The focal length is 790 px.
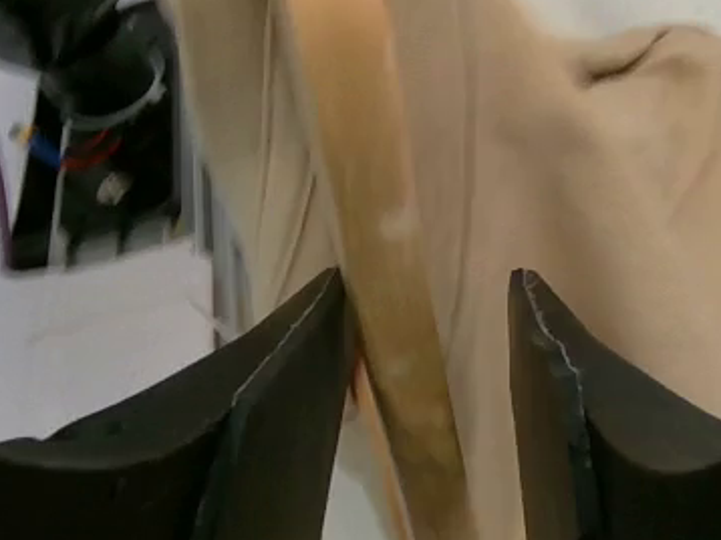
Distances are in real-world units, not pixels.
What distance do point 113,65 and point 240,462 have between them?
428mm

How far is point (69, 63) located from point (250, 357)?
399mm

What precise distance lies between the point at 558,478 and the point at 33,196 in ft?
1.539

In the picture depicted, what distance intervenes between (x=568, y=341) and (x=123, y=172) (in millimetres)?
416

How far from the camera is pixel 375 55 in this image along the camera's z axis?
0.347 feet

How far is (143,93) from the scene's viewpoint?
489 millimetres

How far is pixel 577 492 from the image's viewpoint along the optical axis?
6.8 cm

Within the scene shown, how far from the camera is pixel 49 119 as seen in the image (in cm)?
51.5

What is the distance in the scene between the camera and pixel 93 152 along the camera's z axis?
0.492 m

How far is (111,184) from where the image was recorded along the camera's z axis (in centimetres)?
47.4

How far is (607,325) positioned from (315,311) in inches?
8.45

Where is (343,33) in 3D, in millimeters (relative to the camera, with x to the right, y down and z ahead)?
(-2, -32, 105)

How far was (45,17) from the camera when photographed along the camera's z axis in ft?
1.344

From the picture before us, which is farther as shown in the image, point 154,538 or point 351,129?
point 351,129

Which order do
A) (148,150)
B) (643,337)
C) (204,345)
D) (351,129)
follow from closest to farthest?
(351,129) → (643,337) → (204,345) → (148,150)

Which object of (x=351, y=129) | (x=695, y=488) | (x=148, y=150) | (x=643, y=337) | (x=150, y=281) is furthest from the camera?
(x=148, y=150)

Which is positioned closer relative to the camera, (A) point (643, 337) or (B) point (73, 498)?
(B) point (73, 498)

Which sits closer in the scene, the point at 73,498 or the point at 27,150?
the point at 73,498

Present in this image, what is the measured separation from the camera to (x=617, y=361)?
0.319ft

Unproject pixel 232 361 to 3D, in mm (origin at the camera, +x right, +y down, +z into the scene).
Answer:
(-16, 11, 102)

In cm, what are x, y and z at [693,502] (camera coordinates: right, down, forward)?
(1.9, 1.3, 4.4)

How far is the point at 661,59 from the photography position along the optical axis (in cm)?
38.9
